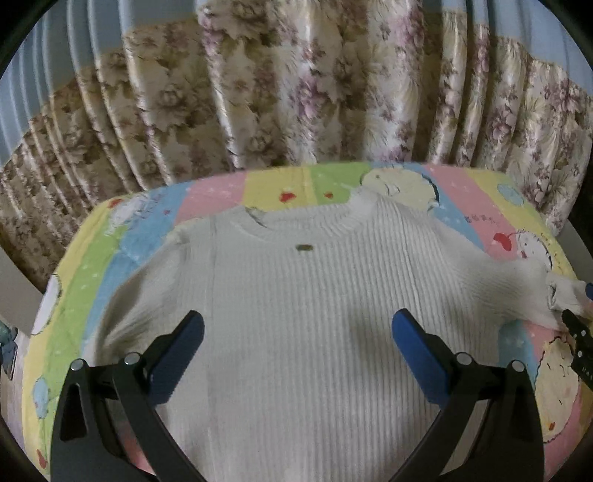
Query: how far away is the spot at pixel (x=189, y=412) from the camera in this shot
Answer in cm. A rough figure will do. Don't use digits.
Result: Fourteen centimetres
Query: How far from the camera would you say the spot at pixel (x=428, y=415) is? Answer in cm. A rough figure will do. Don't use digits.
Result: Twelve centimetres
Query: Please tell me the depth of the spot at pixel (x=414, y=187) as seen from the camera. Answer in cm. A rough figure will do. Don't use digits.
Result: Thirty-four centimetres
